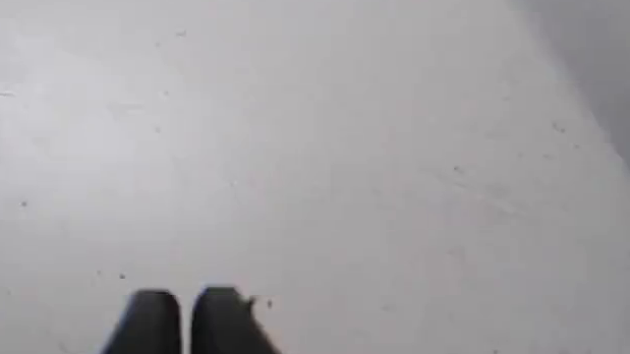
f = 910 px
Measured in 3D, the distance from the spot at pixel (563, 159) to the spot at pixel (383, 174) is 5.7 centimeters.
The distance of the spot at pixel (317, 167) from the spot at pixel (391, 20) is about 5.9 centimeters.
The camera sees the spot at pixel (295, 16) at a depth of 29.4 centimeters.
A straight line from the spot at pixel (577, 193) to the spot at pixel (575, 35) would be 5.7 centimeters long.
